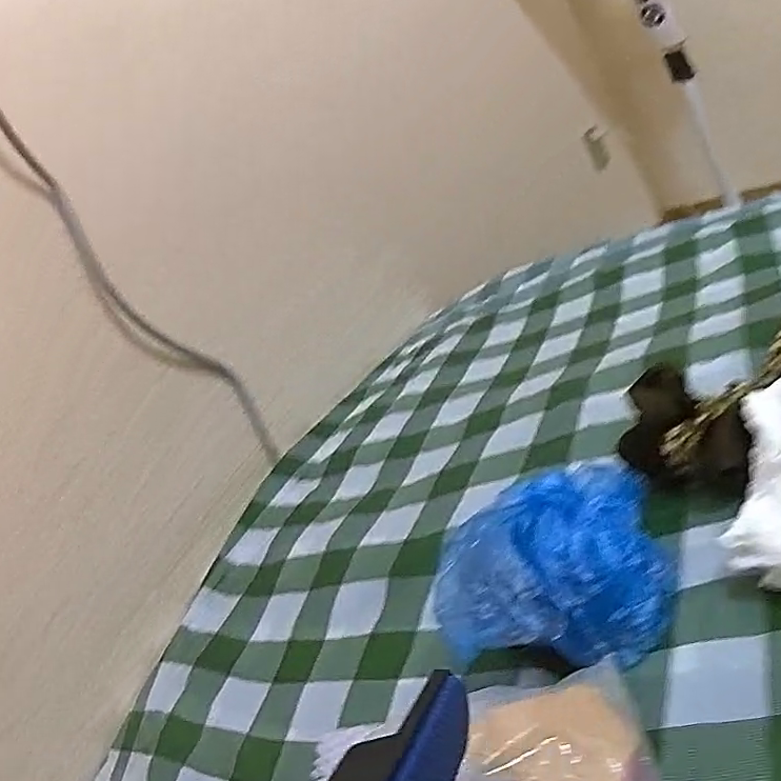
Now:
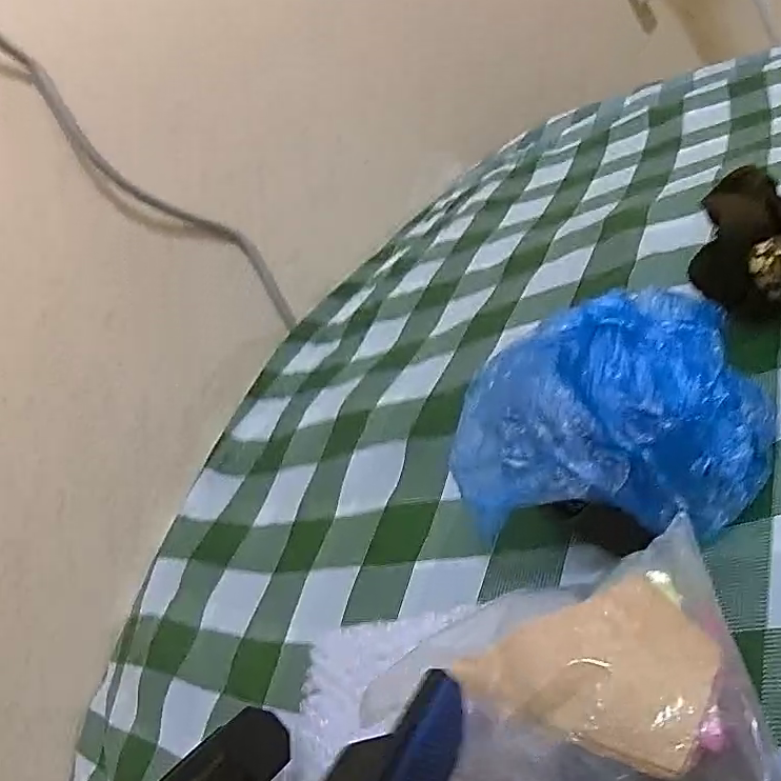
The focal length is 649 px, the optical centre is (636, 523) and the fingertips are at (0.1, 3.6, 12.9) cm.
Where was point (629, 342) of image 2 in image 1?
[566, 518]
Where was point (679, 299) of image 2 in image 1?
[607, 474]
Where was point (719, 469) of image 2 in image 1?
[632, 620]
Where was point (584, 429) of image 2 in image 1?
[533, 592]
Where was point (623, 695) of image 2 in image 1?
[567, 759]
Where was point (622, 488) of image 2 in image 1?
[560, 637]
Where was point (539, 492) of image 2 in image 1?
[500, 638]
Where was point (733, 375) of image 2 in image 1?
[647, 540]
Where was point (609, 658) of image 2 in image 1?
[556, 734]
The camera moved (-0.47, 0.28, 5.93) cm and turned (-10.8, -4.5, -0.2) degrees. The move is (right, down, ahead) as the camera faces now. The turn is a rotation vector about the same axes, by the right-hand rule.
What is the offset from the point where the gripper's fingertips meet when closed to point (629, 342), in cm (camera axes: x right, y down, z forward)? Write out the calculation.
Same point in image 1: (566, 518)
Lens distortion: too large to triangulate
Estimated depth ≈ 17.7 cm
Right of the camera ≈ -0.2 cm
Down from the camera ≈ -5.1 cm
Offset = (right, down, depth) - fingertips = (-0.2, -5.1, 17.7) - (0.1, 3.6, 12.9) = (-0.3, -8.7, 4.8) cm
Between the fingers? no
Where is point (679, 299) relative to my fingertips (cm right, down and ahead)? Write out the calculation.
Same point in image 1: (607, 474)
Lens distortion: too large to triangulate
Estimated depth ≈ 19.8 cm
Right of the camera ≈ 1.4 cm
Down from the camera ≈ -7.2 cm
Offset = (right, down, depth) - fingertips = (1.4, -7.2, 19.8) - (0.1, 3.6, 12.9) = (1.3, -10.8, 6.9) cm
Between the fingers? no
